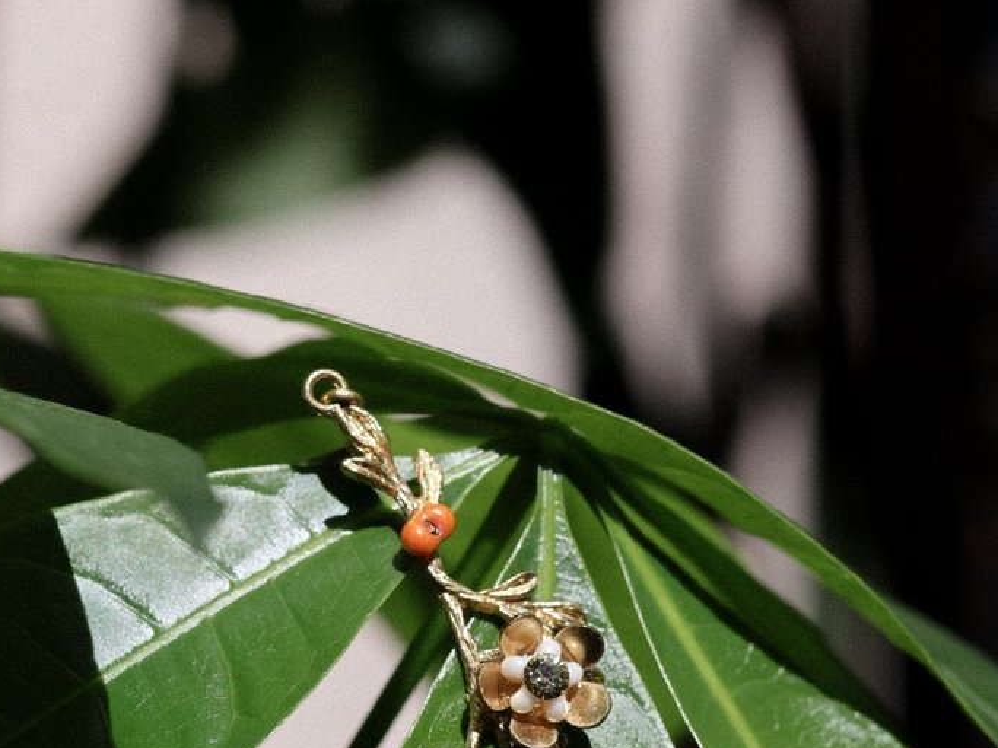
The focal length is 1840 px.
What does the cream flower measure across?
Just about 1.3 centimeters.
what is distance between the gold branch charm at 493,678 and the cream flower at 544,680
Estimated: 0.6 centimeters.
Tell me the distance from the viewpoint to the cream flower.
The depth is 18.0 centimeters.
